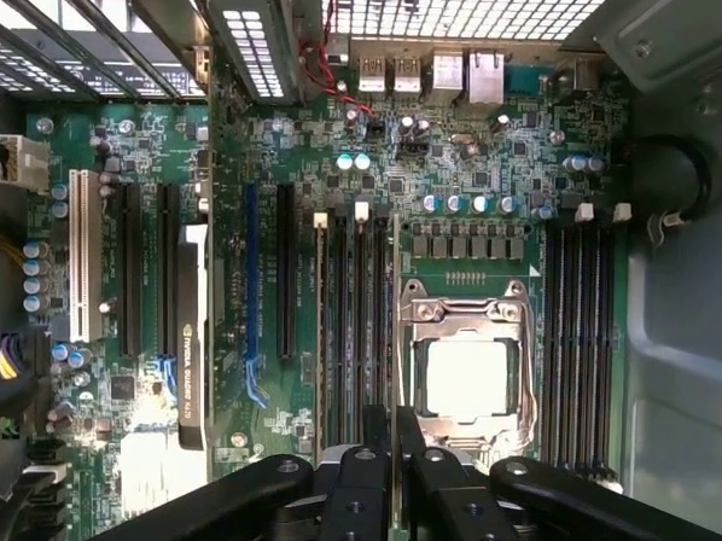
Q: Tell me if the spot at pixel (458, 487) is farther away than the spot at pixel (485, 175).
A: No.
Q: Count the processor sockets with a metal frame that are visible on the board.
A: There is one processor socket with a metal frame.
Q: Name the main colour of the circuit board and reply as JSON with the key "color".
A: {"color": "green"}
Q: camera to the spot at pixel (459, 466) longer than camera to the spot at pixel (24, 60)?
A: No.
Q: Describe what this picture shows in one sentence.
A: A black robot gripper reaches over the inside of an open computer, with its circuit board, memory slots, processor socket and an NVIDIA Quadro graphics card in view.
Q: Depth to the motherboard at (475, 161), please.
A: ~25.6 centimetres.
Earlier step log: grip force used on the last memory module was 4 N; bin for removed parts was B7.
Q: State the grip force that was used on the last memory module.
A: 4 N
